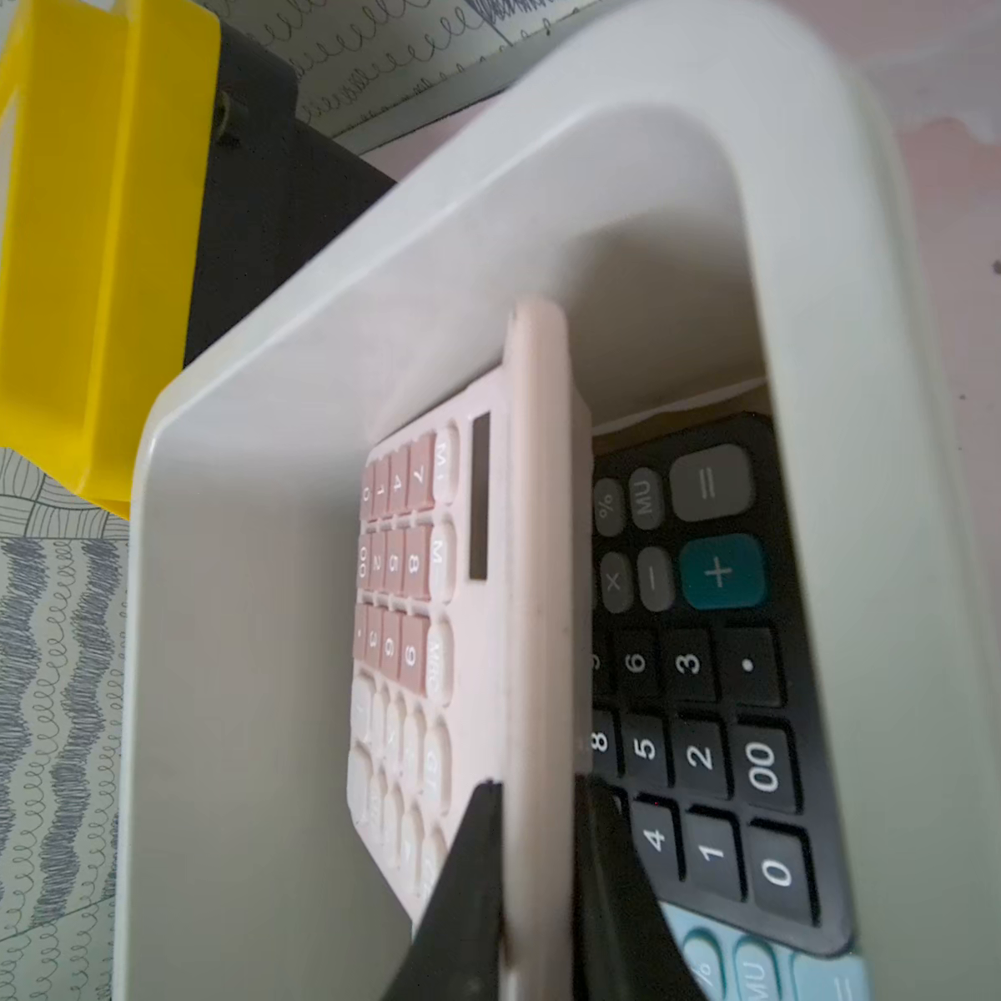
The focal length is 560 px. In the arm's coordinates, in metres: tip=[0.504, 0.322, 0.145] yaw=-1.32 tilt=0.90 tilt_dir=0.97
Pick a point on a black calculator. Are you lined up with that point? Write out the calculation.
Black calculator: at (695, 694)
Where the gripper would land if lowered straight down: (705, 734)
Gap right in the picture ≈ -0.002 m
Gap up in the picture ≈ 0.009 m
Picture right, in the arm's axes = (cos(yaw), sin(yaw)) = (cos(-1.32), sin(-1.32)) = (0.248, -0.969)
Picture up, in the arm's axes = (-sin(yaw), cos(yaw)) = (0.969, 0.248)
Move = gap right × picture right + gap up × picture up = -0.002 × (0.248, -0.969) + 0.009 × (0.969, 0.248) = (0.008, 0.004) m
Goal = tip + move = (0.504, 0.322) + (0.008, 0.004) = (0.512, 0.326) m
Distance to move = √(0.008² + 0.004²) = 0.009 m
Lined up (within 0.02 m)? 0.009 < 0.02, so yes
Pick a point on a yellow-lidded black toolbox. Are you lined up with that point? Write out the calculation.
Yellow-lidded black toolbox: at (88, 260)
Where the gripper would land if lowered straight down: (705, 734)
Gap right in the picture ≈ -0.163 m
Gap up in the picture ≈ 0.136 m
Picture right, in the arm's axes = (cos(yaw), sin(yaw)) = (cos(-1.32), sin(-1.32)) = (0.248, -0.969)
Picture up, in the arm's axes = (-sin(yaw), cos(yaw)) = (0.969, 0.248)
Move = gap right × picture right + gap up × picture up = -0.163 × (0.248, -0.969) + 0.136 × (0.969, 0.248) = (0.091, 0.192) m
Goal = tip + move = (0.504, 0.322) + (0.091, 0.192) = (0.595, 0.514) m
Distance to move = √(0.091² + 0.192²) = 0.212 m
Lined up (within 0.02 m)? 0.212 ≥ 0.02, so no
